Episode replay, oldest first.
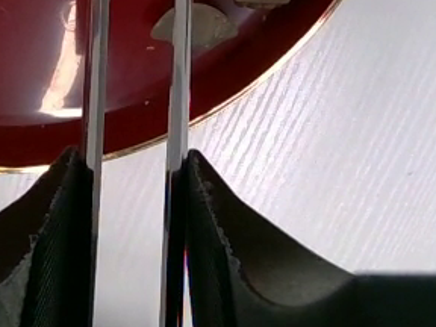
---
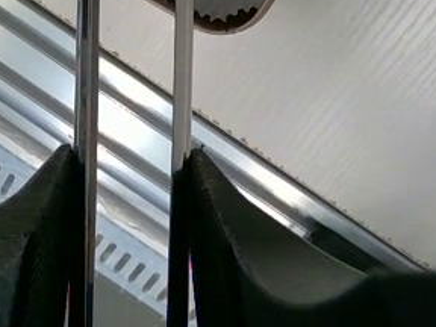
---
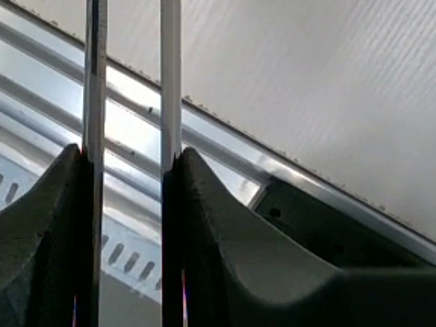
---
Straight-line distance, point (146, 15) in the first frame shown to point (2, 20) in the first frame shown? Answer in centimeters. 5.7
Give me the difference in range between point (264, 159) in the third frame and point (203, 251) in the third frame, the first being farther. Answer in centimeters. 24.7
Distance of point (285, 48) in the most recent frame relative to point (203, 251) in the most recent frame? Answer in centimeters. 22.9
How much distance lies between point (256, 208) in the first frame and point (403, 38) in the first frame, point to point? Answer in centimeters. 9.7
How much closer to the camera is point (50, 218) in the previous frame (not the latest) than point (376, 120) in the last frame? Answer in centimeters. 22.0
